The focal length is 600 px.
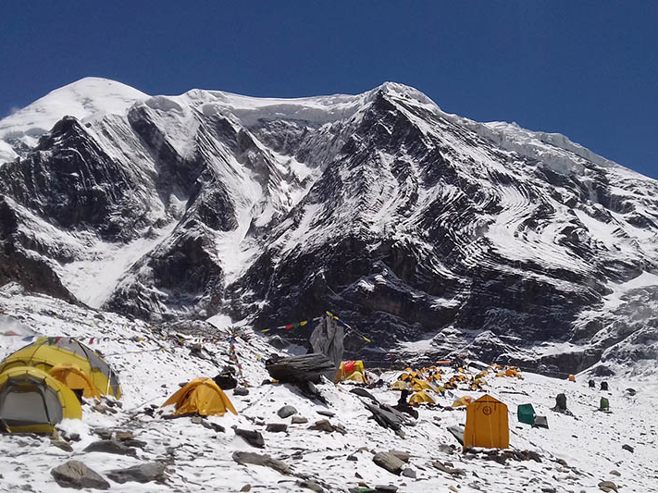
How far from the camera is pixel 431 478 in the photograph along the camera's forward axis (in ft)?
40.4

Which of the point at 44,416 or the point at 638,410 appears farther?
the point at 638,410

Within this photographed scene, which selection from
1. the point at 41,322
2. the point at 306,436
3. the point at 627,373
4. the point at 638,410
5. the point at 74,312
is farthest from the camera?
the point at 627,373

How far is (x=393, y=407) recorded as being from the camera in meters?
20.2

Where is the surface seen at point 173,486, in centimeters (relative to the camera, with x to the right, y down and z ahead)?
(-235, 363, 910)

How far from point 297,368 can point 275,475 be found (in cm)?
690

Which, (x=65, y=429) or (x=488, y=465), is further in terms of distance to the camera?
(x=488, y=465)

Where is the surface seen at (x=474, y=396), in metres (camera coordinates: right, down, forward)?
(6.84, 7.06, 28.39)

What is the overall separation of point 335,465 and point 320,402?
201 inches

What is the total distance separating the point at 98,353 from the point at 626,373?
64.0m

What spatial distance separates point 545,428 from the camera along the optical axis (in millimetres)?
24083

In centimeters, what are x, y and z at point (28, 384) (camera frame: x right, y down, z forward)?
(-611, 280, 1224)

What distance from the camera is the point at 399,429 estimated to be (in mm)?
16829

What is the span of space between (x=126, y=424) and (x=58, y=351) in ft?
13.0

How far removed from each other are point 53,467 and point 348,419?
8854mm

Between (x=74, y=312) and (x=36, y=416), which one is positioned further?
(x=74, y=312)

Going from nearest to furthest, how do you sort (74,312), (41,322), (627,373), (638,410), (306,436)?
(306,436), (41,322), (74,312), (638,410), (627,373)

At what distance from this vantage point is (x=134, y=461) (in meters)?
9.99

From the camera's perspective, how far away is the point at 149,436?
12223mm

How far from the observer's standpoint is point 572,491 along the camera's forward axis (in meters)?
13.5

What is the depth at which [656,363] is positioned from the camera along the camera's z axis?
65024 mm

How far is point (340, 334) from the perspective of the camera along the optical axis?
28.4m

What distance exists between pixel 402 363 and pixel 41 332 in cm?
6089
